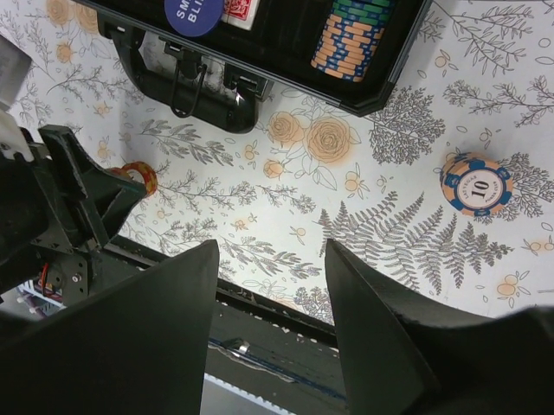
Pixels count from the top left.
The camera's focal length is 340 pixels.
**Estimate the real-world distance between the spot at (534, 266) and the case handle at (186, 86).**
32.6 cm

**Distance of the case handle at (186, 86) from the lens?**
29.6 cm

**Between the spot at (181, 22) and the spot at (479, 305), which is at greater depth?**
the spot at (479, 305)

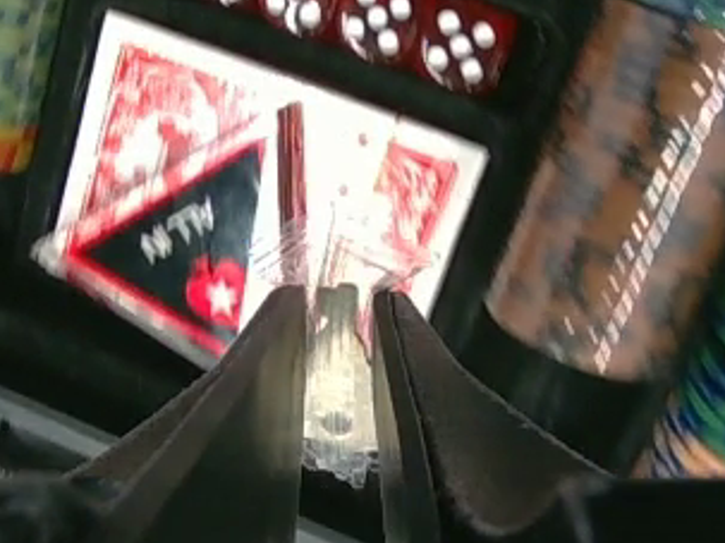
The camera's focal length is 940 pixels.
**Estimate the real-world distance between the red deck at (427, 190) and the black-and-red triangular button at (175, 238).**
5.7 cm

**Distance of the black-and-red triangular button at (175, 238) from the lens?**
21.0 cm

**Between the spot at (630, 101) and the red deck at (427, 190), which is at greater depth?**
the red deck at (427, 190)

